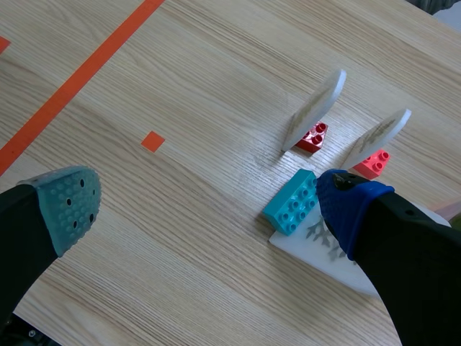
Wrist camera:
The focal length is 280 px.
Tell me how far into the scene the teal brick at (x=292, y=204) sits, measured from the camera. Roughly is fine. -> 11 in.
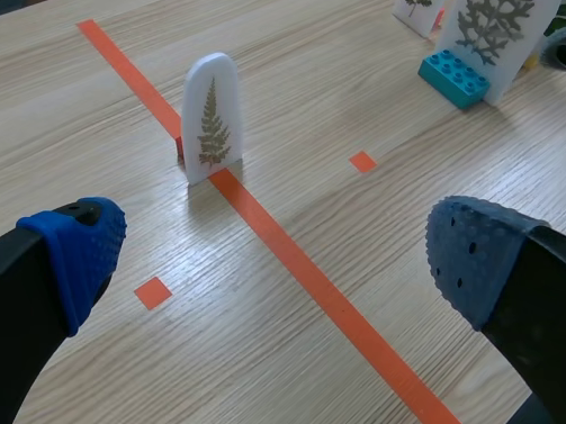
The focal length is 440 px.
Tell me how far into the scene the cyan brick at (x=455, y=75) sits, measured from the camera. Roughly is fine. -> 17 in.
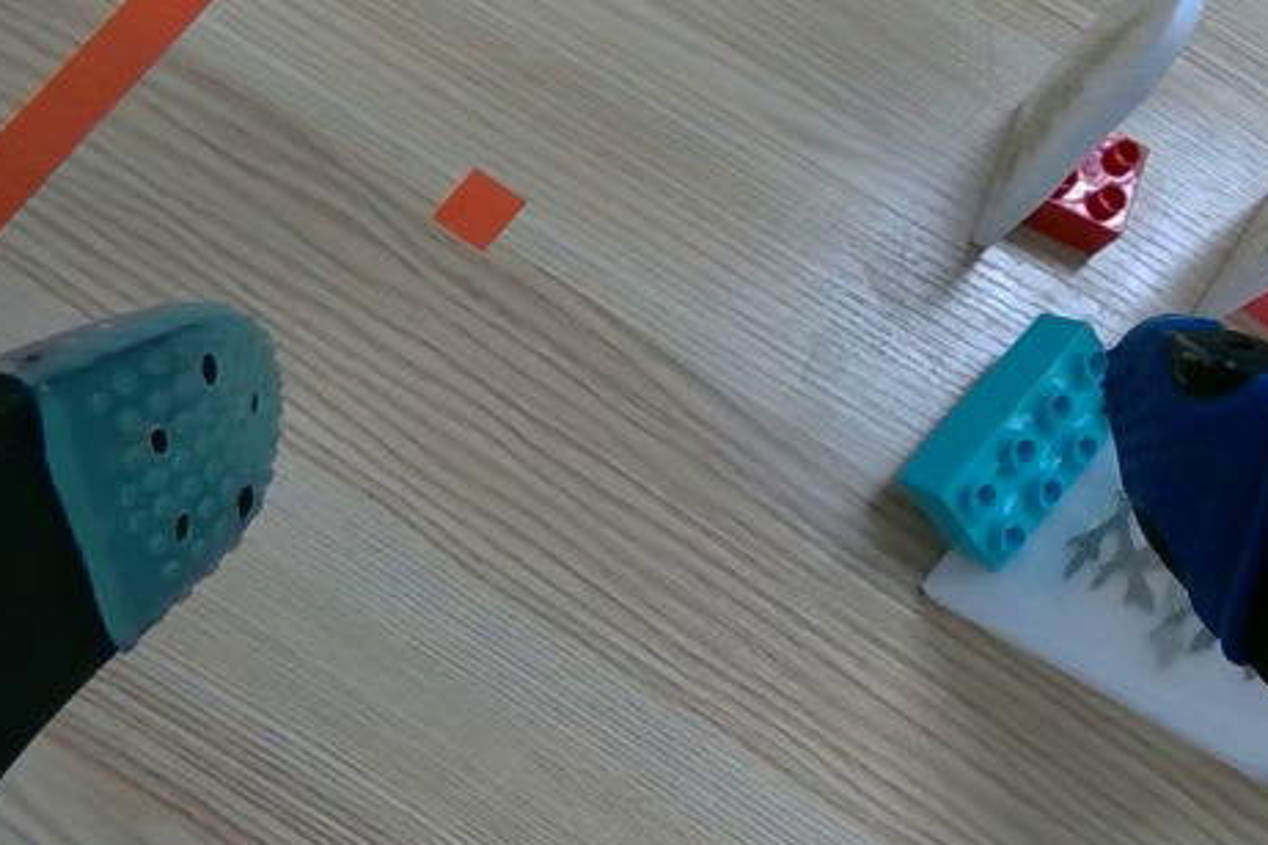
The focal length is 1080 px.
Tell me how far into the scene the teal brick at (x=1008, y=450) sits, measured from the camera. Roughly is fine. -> 11 in.
